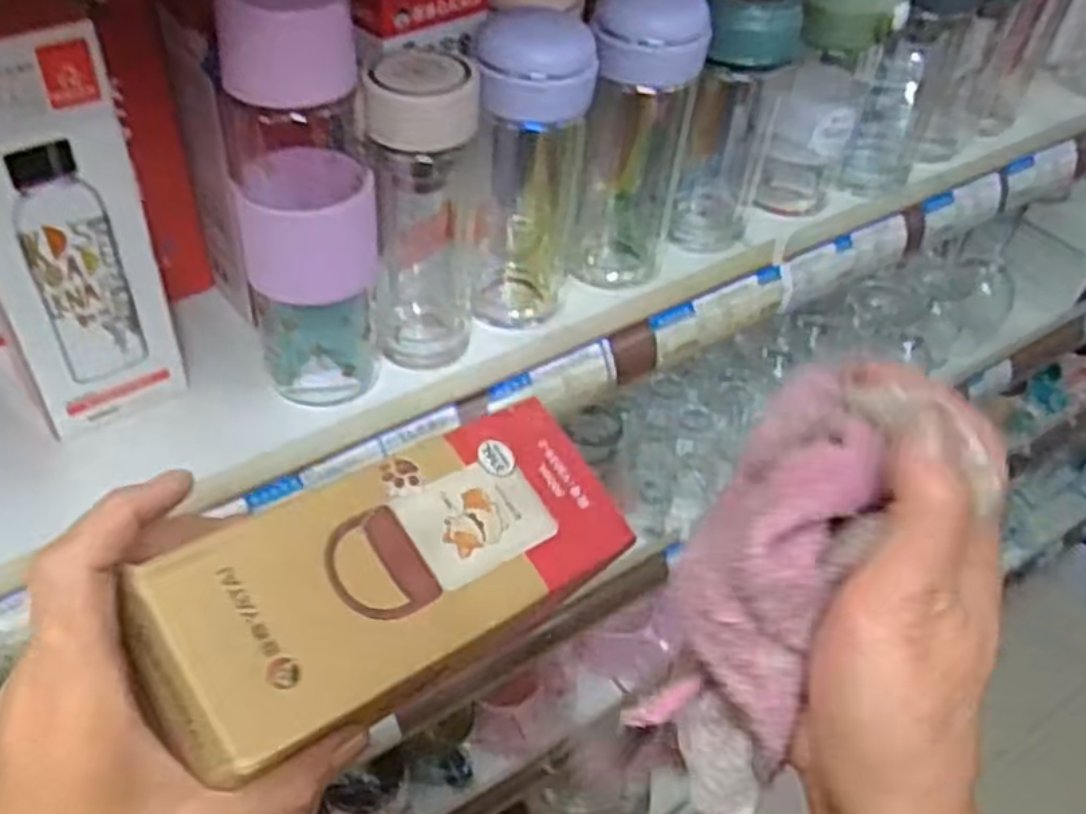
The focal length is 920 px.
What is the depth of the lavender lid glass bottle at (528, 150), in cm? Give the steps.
Endpoints: (536, 8), (536, 326)
Real size ≈ 18.4 cm
Apparent size = 326 − 8 = 318 px
Depth = focal length × real size ÷ apparent size = 920 × 18.4 ÷ 318 = 53.2 cm
